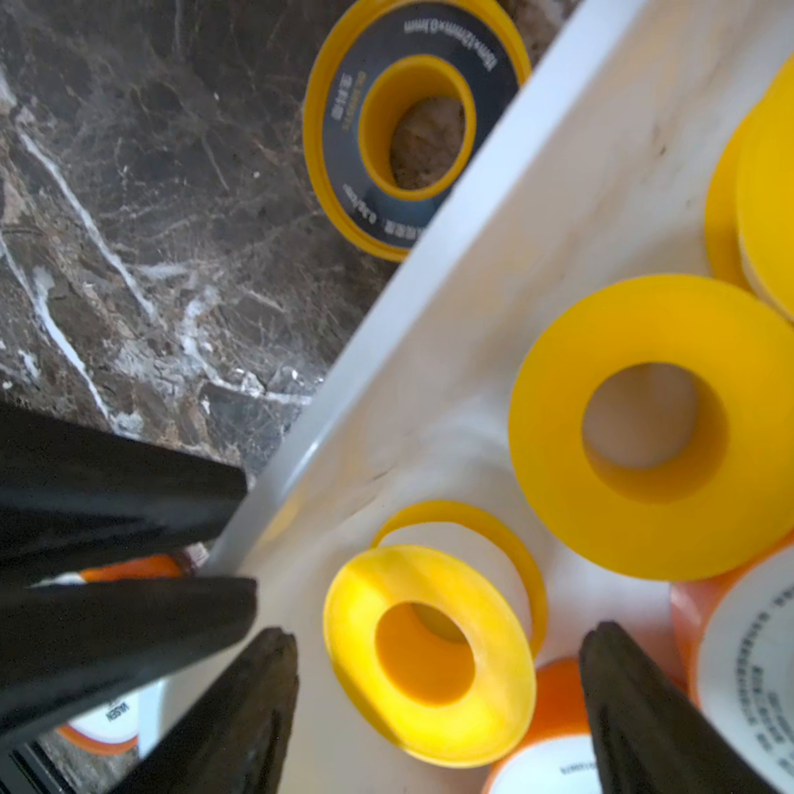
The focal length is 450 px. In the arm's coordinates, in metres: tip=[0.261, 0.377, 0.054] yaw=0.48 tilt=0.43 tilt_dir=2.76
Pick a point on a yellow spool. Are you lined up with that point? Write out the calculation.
Yellow spool: pixel (429, 653)
Where the gripper would land: (456, 611)
Gap right in the image ≈ -0.010 m
Gap up in the image ≈ -0.019 m
Image right, in the arm's axes = (cos(yaw), sin(yaw)) = (cos(0.48), sin(0.48)) = (0.887, 0.462)
Image up, in the arm's axes = (-sin(yaw), cos(yaw)) = (-0.462, 0.887)
Move = gap right * image right + gap up * image up = -0.010 * (0.887, 0.462) + (-0.019) * (-0.462, 0.887) = (0.000, -0.021) m
New position = tip + move = (0.261, 0.377) + (0.000, -0.021) = (0.261, 0.356) m
Distance to move = sqrt(0.000^2 + (-0.021)^2) = 0.021 m
Lined up (within 0.02 m)? 0.021 >= 0.02, so no
